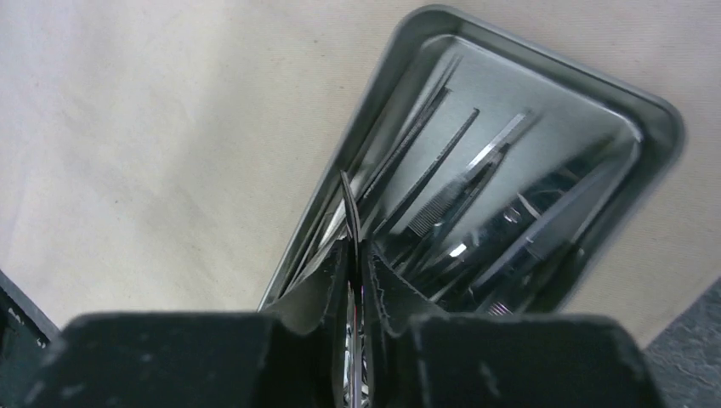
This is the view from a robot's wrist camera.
The surface at (560, 168) sits 12.9 centimeters from the camera.
The segment joining the surface at (494, 93) and the surface at (560, 168) has a length of 3.6 centimeters.
From the lens, the surface at (309, 120) is about 16.1 centimeters away.
The surface at (494, 93) has a depth from the camera of 13.4 centimeters.
